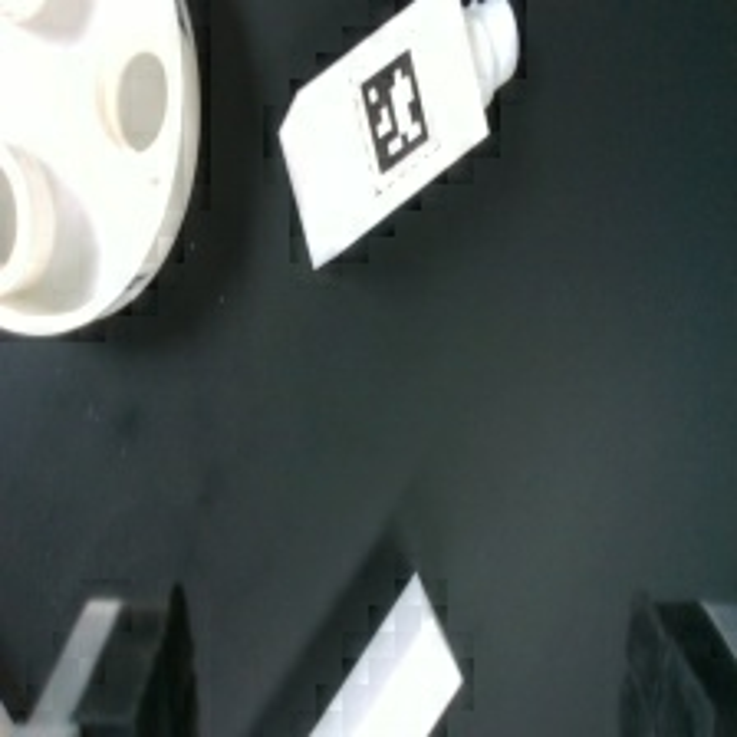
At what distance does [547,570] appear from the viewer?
0.811 feet

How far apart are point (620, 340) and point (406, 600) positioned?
4.79 inches

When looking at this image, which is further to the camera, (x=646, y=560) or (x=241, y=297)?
(x=646, y=560)

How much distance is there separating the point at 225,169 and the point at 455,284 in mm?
103

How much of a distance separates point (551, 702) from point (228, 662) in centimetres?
15.2

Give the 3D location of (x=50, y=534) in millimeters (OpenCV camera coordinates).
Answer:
(-134, 40, 216)

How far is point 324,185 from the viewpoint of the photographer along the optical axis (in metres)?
0.189

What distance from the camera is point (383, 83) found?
19.1 cm

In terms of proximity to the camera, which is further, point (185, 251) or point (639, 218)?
point (639, 218)

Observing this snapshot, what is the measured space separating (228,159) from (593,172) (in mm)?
163

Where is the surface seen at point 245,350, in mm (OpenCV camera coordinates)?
(-55, -3, 222)

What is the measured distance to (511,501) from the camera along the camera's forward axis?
243 millimetres

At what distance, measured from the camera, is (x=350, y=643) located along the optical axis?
0.774 feet

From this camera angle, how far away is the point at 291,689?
0.765 feet

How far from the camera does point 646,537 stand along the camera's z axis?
0.253 metres

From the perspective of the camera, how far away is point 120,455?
21.8 cm

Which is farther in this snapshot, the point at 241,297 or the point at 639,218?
the point at 639,218

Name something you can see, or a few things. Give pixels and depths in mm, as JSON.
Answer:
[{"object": "slanted white strip", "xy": [389, 653], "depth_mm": 219}, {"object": "seat", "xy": [83, 166], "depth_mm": 203}]
